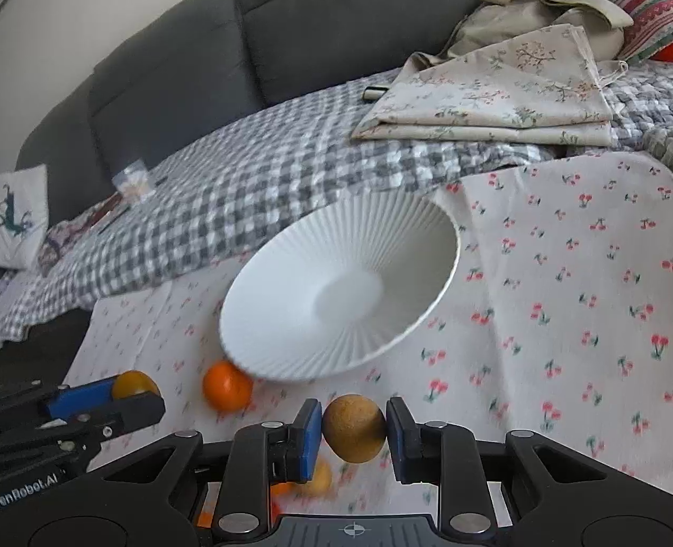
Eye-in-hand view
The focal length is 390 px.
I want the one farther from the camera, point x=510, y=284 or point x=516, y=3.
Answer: point x=516, y=3
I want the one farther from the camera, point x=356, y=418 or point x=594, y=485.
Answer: point x=356, y=418
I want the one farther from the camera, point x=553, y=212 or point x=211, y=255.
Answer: point x=211, y=255
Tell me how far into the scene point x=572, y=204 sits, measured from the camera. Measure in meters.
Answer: 0.305 m
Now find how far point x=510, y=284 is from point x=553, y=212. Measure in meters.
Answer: 0.092 m
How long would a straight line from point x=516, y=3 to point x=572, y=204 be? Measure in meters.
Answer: 0.488 m
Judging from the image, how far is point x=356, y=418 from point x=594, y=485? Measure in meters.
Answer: 0.083 m
